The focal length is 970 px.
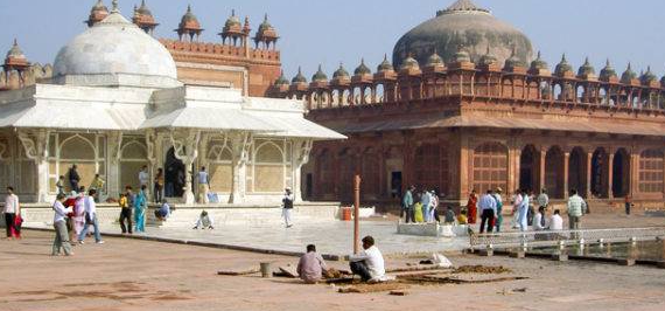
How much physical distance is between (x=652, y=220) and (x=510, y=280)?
70.0 ft

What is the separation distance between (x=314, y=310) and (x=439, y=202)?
2573cm

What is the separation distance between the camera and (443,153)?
35829 millimetres

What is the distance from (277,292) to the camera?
10861mm

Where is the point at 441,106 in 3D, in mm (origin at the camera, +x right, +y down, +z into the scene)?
(4022, -1788, 35964)

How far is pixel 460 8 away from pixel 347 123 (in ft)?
33.5

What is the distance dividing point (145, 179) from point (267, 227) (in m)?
4.35

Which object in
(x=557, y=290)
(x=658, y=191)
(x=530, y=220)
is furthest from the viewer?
(x=658, y=191)

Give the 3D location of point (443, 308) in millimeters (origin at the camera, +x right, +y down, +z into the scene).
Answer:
(1099, 1504, 9649)

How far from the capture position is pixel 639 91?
1697 inches

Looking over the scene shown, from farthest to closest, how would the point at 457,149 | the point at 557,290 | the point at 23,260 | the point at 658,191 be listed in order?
the point at 658,191, the point at 457,149, the point at 23,260, the point at 557,290

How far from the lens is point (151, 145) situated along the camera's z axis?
2769 centimetres

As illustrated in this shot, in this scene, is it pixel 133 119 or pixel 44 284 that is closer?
pixel 44 284

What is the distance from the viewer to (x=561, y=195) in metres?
38.7

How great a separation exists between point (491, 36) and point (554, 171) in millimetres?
8160

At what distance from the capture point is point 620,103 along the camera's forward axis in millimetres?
43055

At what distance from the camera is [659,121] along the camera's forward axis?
43506 mm

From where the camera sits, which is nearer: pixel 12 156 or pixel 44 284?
pixel 44 284

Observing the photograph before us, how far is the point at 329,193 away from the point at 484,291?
32.6m

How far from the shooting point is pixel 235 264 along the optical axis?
46.9 ft

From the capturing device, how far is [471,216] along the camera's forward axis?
25243 mm

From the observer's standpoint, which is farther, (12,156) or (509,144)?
(509,144)

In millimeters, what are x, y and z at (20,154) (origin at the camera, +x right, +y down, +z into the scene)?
(-8941, -15, 27509)
